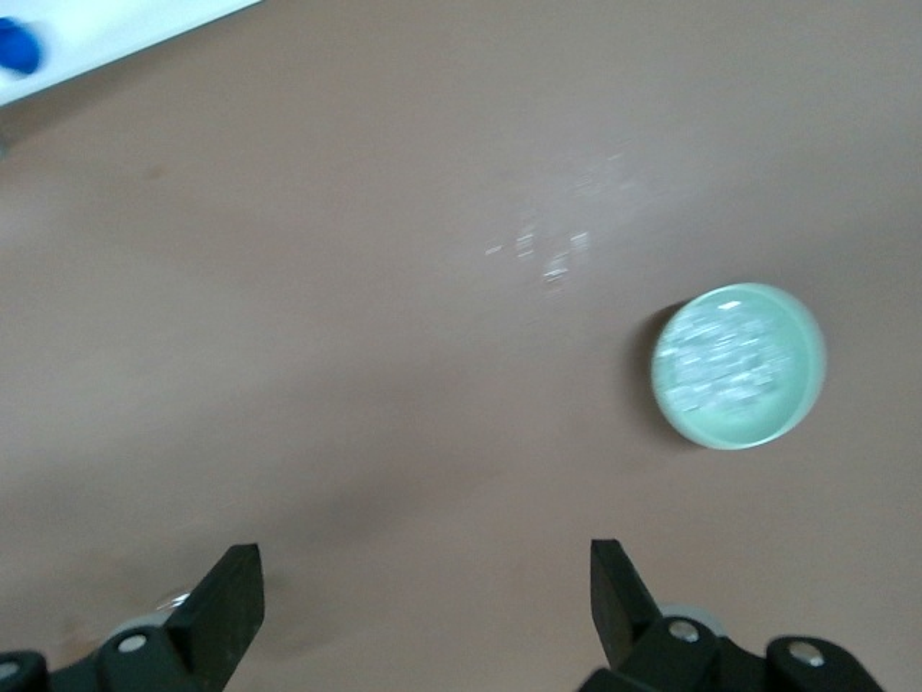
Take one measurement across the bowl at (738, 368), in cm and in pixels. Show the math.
Physical size ≈ 13.3 cm
Opposite edges: (703, 296), (775, 439)
Size in the image = √((775 − 703)² + (439 − 296)²) = 160 px
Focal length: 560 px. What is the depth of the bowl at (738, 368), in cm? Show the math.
Depth = focal length × physical size ÷ size in the image = 560 × 13.3 ÷ 160 = 46.5 cm
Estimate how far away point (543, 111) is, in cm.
48.6
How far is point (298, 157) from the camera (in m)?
0.486
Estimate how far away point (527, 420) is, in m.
0.509
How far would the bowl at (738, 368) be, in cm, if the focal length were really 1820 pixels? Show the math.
Depth = focal length × physical size ÷ size in the image = 1820 × 13.3 ÷ 160 = 151.3 cm
